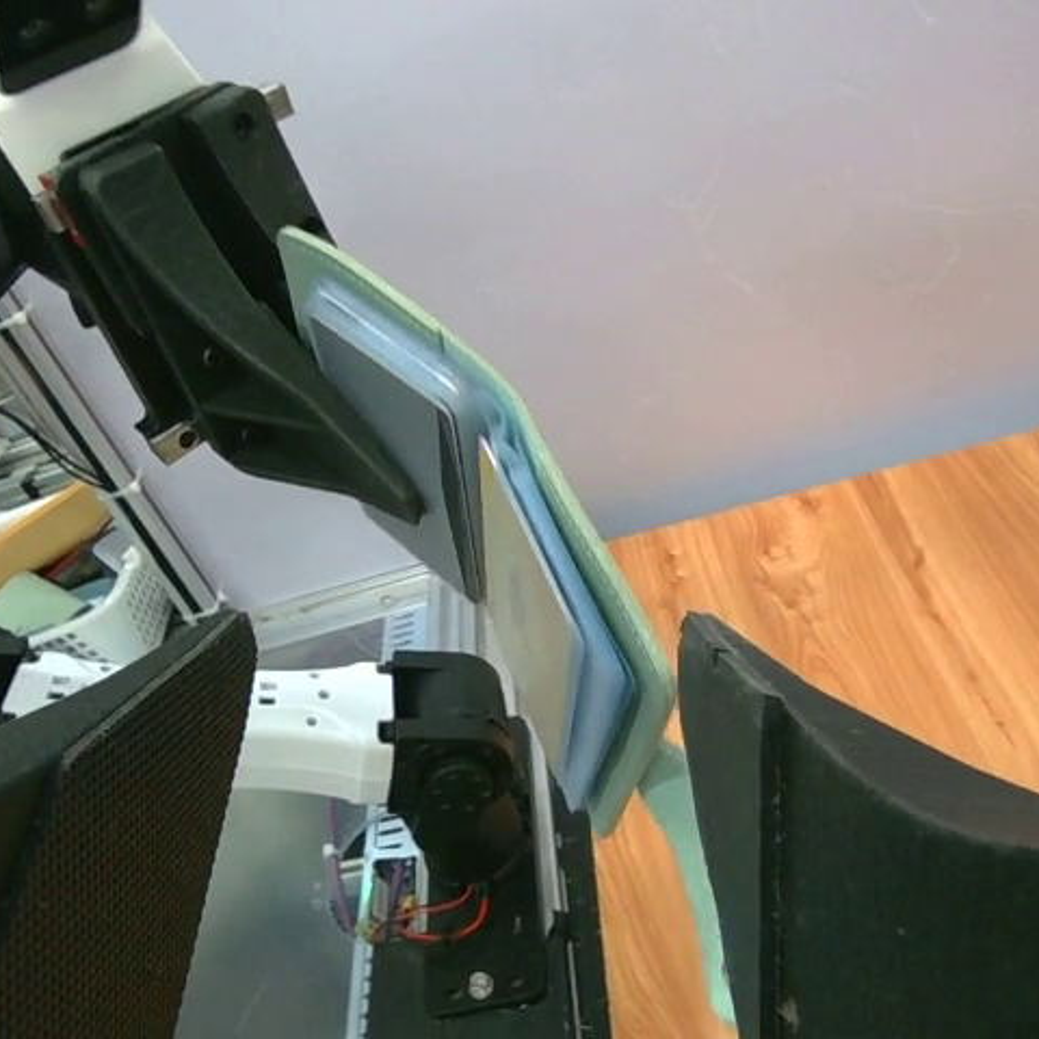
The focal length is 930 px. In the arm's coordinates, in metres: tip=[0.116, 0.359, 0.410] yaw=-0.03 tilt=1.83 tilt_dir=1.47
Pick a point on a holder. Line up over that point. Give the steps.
Holder: at (548, 488)
Where the gripper would land: below the image
Error right in the image ≈ 0.014 m
Error up in the image ≈ 0.049 m
Image right, in the arm's axes = (cos(yaw), sin(yaw)) = (cos(-0.03), sin(-0.03)) = (1.000, -0.030)
Image up, in the arm's axes = (-sin(yaw), cos(yaw)) = (0.030, 1.000)
Move = error right * image right + error up * image up = 0.014 * (1.000, -0.030) + 0.049 * (0.030, 1.000) = (0.015, 0.049) m
Target = tip + move = (0.116, 0.359) + (0.015, 0.049) = (0.131, 0.408) m
Distance to move = sqrt(0.015^2 + 0.049^2) = 0.051 m
Lined up already (within 0.02 m)? 0.051 >= 0.02, so no
